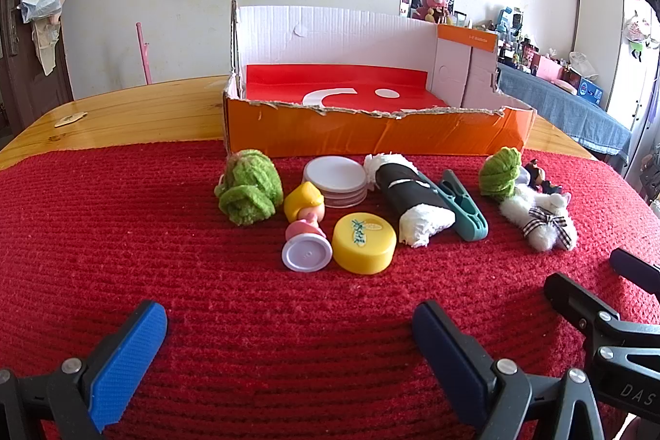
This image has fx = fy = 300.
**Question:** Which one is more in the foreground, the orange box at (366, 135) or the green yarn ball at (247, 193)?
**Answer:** It looks like the green yarn ball is nearer.

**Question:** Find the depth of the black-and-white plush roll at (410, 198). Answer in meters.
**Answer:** The black-and-white plush roll at (410, 198) sits about 0.14 meters away.

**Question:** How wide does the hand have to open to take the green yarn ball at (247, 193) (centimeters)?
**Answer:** 3 centimeters or so.

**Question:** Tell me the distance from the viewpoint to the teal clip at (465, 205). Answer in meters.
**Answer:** 0.15 meters or so.

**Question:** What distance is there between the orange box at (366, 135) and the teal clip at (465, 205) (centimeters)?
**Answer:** Best guess: 8 centimeters.

